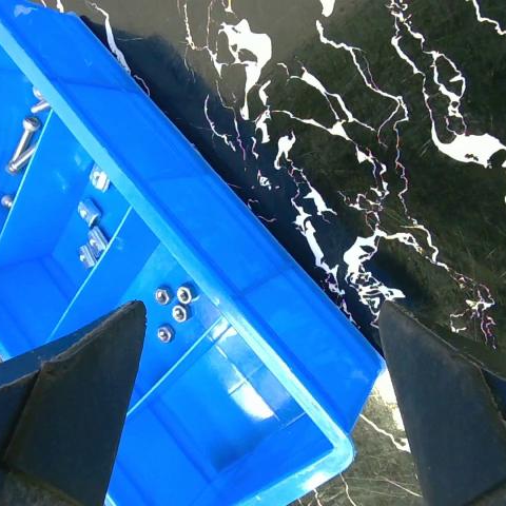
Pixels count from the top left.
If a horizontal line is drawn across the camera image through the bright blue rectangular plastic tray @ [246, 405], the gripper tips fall above it.
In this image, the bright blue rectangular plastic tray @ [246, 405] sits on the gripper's left.
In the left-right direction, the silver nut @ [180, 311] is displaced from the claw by 62 millimetres left.
